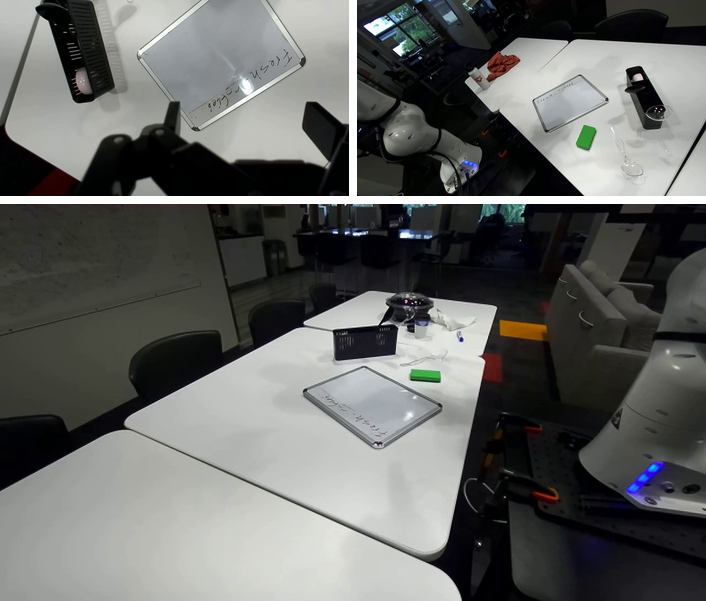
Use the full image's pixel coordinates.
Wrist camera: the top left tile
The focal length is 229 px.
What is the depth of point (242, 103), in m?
0.626
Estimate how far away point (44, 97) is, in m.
0.720
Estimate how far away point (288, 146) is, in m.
0.639
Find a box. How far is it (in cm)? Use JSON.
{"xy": [93, 46], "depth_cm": 60.6}
